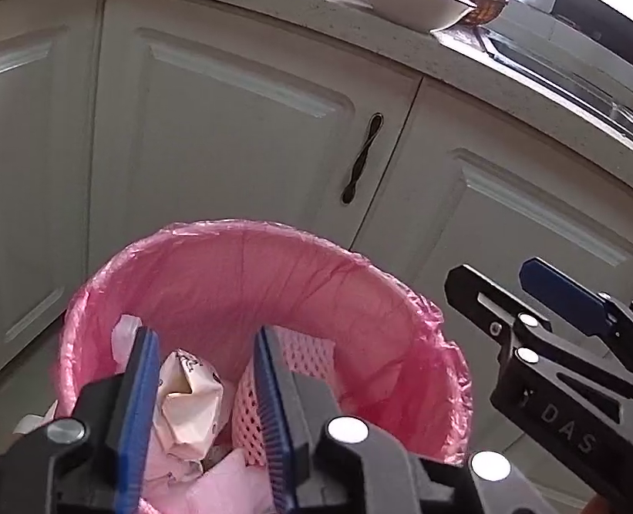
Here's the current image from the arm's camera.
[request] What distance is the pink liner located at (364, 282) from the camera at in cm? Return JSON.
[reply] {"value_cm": 34.5}
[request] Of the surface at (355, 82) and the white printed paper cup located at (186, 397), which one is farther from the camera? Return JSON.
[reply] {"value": "surface at (355, 82)"}
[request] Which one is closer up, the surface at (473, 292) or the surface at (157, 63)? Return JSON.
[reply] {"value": "surface at (473, 292)"}
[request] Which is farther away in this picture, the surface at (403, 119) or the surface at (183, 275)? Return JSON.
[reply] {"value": "surface at (403, 119)"}
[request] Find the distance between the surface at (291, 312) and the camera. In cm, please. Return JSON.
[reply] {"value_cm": 37.9}
